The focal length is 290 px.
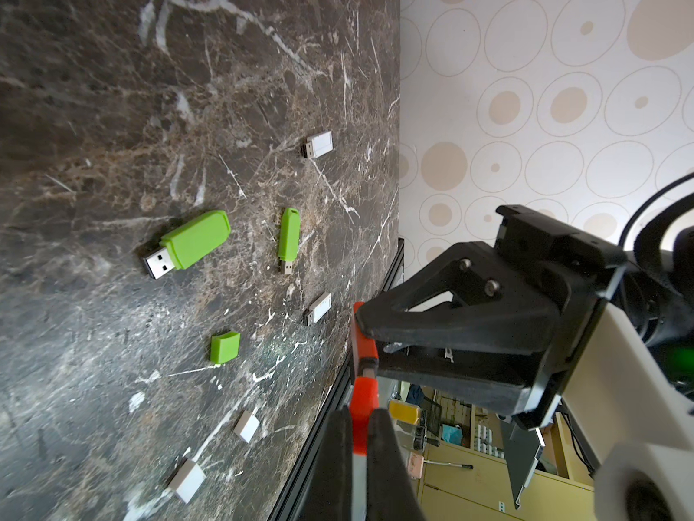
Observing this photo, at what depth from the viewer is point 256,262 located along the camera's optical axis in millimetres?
233

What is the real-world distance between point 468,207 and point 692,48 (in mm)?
415

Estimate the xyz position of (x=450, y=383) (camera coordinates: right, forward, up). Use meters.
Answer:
(0.049, 0.134, -0.054)

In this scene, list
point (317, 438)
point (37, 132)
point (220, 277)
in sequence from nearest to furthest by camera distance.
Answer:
1. point (37, 132)
2. point (220, 277)
3. point (317, 438)

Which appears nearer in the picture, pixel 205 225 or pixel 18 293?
pixel 18 293

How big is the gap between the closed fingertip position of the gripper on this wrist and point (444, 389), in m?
0.060

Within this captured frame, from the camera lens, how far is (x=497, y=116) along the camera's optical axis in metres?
0.593

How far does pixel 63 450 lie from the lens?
0.423 ft

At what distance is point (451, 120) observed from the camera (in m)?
0.627

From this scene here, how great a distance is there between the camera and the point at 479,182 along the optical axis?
2.173ft

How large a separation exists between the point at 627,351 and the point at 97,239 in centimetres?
22.2

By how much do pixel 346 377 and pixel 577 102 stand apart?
0.636 metres

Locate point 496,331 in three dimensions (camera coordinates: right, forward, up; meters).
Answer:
(0.063, 0.120, -0.028)

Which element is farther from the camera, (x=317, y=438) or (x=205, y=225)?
(x=317, y=438)

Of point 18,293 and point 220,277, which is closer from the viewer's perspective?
point 18,293

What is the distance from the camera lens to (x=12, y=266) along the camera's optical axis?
0.359 feet

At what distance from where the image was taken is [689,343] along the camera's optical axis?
0.168 metres

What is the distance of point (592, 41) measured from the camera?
0.494 meters

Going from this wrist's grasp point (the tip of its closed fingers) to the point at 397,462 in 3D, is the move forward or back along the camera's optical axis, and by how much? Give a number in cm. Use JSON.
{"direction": "back", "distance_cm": 2.4}

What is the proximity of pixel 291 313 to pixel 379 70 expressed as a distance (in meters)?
0.380

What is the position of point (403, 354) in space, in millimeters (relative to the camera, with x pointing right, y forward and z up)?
(28, 143, -43)

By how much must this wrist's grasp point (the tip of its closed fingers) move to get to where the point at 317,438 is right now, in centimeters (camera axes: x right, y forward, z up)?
(-4.1, 28.4, -16.6)

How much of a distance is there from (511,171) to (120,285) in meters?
0.704

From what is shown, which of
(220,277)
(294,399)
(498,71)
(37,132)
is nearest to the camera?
(37,132)

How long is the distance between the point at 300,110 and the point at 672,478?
0.962ft

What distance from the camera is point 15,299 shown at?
11.1 cm

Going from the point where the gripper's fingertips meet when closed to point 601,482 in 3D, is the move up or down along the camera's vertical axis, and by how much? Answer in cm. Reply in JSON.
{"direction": "down", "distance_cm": 1.8}
